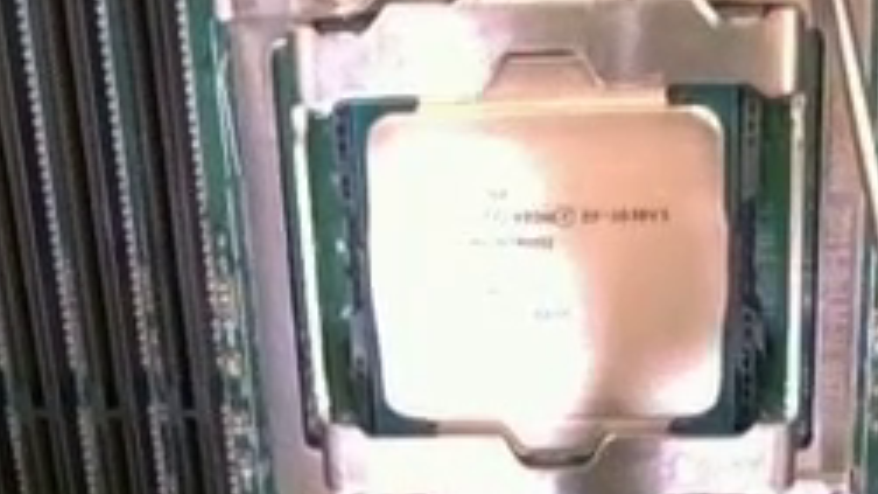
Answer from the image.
Sorting the image centre and the metal-framed socket by x ascending, which comes first, the object or the centre?
Answer:
the object
If paper is unrolled rightward across the image from beyond both, which of the cpu or the metal-framed socket vanishes under it first?
Answer:
the metal-framed socket
